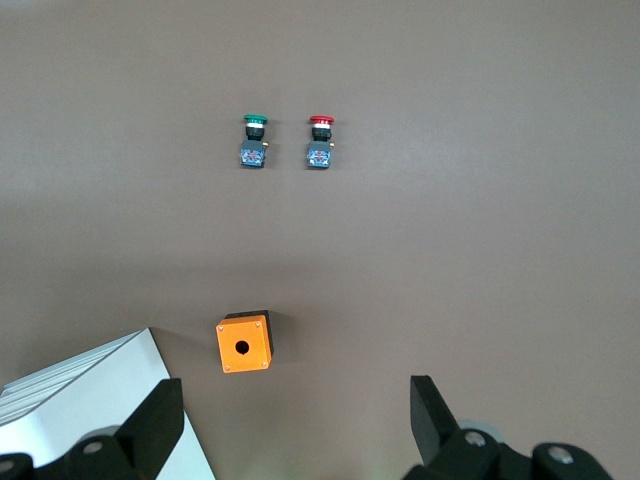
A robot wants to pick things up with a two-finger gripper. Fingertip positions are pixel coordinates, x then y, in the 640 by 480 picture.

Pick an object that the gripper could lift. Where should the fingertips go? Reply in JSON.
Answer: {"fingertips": [[304, 141], [337, 144]]}

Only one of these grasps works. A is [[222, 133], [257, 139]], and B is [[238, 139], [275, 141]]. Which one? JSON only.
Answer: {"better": "B", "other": "finger_hits_object"}

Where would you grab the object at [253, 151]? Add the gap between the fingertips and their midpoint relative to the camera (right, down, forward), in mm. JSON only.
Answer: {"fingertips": [[239, 140], [274, 144]], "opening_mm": 56, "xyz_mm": [-104, -158, 617]}

